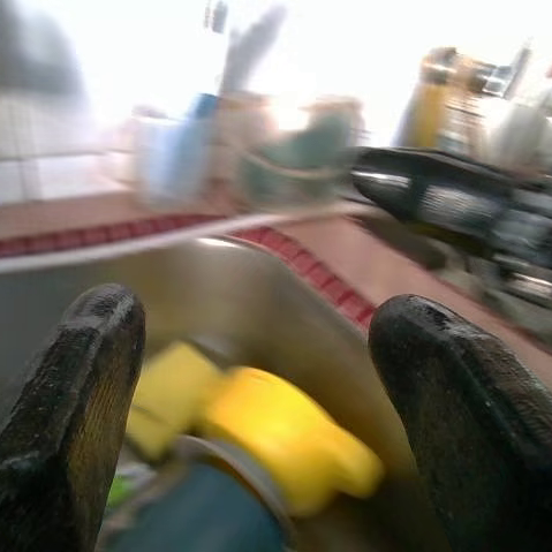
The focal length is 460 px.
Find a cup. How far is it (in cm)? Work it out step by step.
Position in the image: (287, 441)
Opposite edges: (218, 385), (343, 493)
Size in the image = √((343 − 218)² + (493 − 385)²) = 165 px
Real size ≈ 10.6 cm
Distance from the camera = focal length × real size ÷ size in the image = 460 × 10.6 ÷ 165 = 29.6 cm
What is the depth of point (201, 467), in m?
0.280
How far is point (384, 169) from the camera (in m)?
0.223
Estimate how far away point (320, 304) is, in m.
0.321
